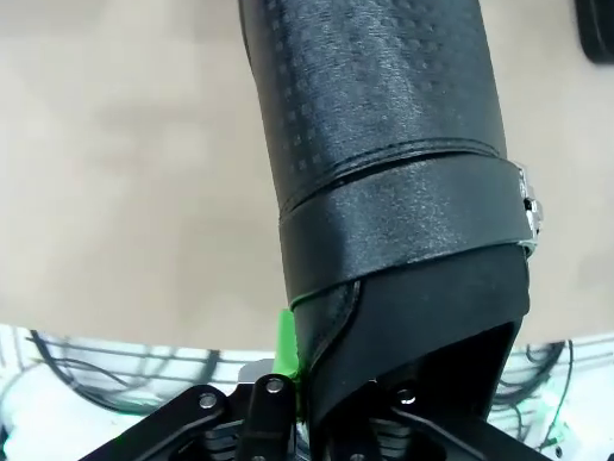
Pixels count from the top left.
I need to know which of the spot at pixel <352, 135> and the spot at pixel <30, 43> is farther from the camera.

The spot at pixel <30, 43>.

Which sits further from the lens, the spot at pixel <362, 310> or the spot at pixel <7, 99>?

The spot at pixel <7, 99>.

Please estimate how far the spot at pixel <352, 135> lies from the spot at pixel <30, 43>.

Roughly 12.1 inches.

